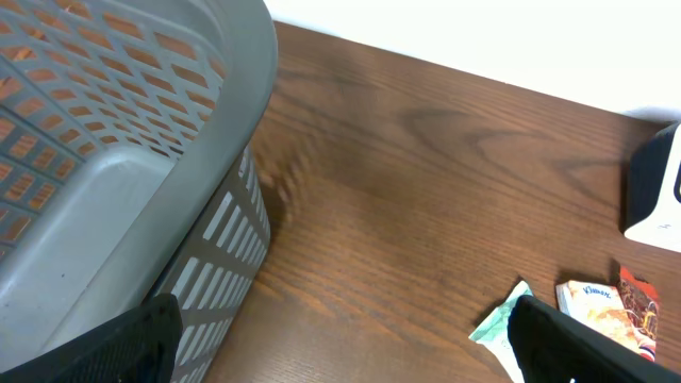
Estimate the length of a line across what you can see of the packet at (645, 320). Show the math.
Real span ~ 7.4 cm
Edges: (632, 275), (655, 350)
Apparent span = sqrt((655 - 632)**2 + (350 - 275)**2) = 78 px
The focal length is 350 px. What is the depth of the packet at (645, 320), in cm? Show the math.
Depth = focal length * real span / apparent span = 350 * 7.4 / 78 = 33.2 cm
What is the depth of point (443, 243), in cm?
38.4
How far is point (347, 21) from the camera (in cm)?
45.7
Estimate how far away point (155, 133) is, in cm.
33.1
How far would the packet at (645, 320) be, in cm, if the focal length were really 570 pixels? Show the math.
Depth = focal length * real span / apparent span = 570 * 7.4 / 78 = 54.1 cm
